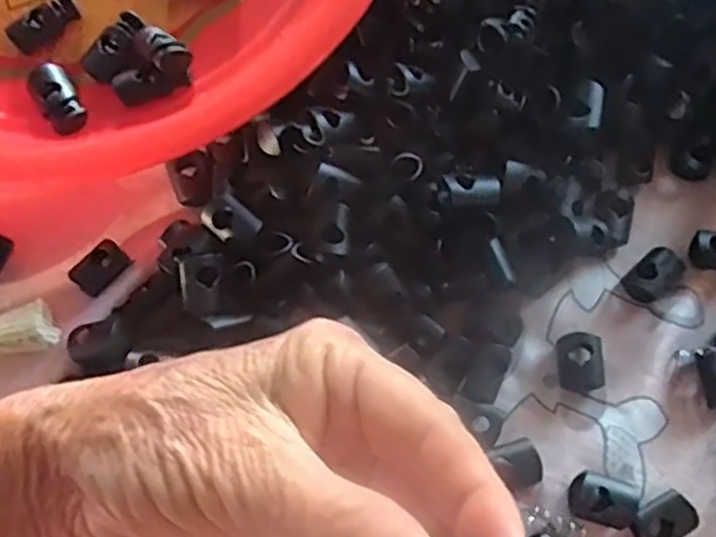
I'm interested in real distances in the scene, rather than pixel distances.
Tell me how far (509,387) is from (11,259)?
0.610ft

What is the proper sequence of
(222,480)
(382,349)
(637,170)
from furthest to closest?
1. (637,170)
2. (382,349)
3. (222,480)

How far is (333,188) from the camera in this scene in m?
0.26

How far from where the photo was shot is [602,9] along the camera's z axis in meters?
0.26

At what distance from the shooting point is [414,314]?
0.25m

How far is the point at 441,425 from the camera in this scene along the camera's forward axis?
0.593ft

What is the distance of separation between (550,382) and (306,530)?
126mm

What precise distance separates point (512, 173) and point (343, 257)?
0.219 ft

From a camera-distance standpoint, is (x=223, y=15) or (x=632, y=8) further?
(x=223, y=15)

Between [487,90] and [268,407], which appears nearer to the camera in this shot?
[268,407]

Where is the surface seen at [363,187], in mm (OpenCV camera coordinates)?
(2, -29, 266)

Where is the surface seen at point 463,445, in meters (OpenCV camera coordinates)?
(0.026, 0.043, 0.177)

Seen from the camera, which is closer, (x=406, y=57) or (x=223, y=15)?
(x=406, y=57)

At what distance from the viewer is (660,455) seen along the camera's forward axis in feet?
0.81

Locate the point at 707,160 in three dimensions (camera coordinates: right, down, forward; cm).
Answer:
(13.3, -4.1, 27.7)

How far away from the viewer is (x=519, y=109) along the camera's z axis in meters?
0.26

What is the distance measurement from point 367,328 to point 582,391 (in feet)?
0.26

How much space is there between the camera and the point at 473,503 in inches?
6.56

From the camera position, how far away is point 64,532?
20.2 centimetres

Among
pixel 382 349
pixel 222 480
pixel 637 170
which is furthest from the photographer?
pixel 637 170

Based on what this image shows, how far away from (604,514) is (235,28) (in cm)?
22.1

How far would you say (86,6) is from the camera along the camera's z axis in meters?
0.29

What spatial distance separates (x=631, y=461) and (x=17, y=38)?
0.27 m
